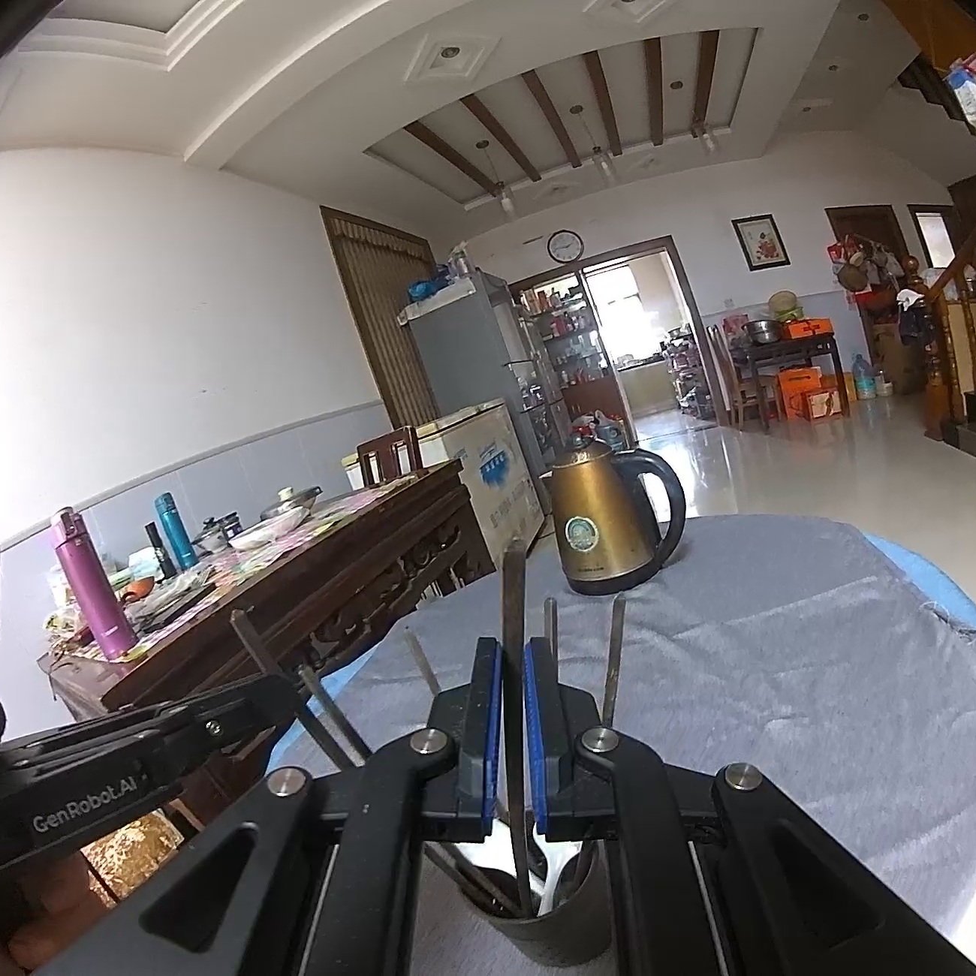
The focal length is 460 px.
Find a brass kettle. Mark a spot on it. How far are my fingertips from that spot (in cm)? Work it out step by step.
Where the fingertips would meet: at (510, 656), depth ≈ 12.9 cm
Brass kettle: at (609, 537), depth ≈ 63.7 cm
Ahead = object depth - fingertip depth = 63.7 - 12.9 = 50.8 cm
Right of the fingertips ≈ 14.3 cm
Down from the fingertips ≈ -2.6 cm
Straight-line distance = √(ahead² + right² + down²) = √(50.8² + 14.3² + (-2.6)²) = 52.8 cm
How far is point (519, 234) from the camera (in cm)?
409.6
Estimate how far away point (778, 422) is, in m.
3.62
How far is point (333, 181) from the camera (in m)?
2.20
